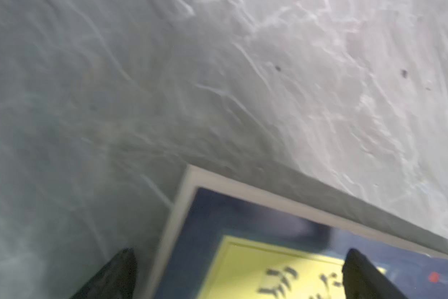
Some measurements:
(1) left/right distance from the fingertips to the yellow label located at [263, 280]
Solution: Right: 0.010 metres.
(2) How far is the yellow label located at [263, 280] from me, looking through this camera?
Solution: 0.096 metres.
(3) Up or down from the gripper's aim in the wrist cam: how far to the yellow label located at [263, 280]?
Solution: Down: 0.006 metres.
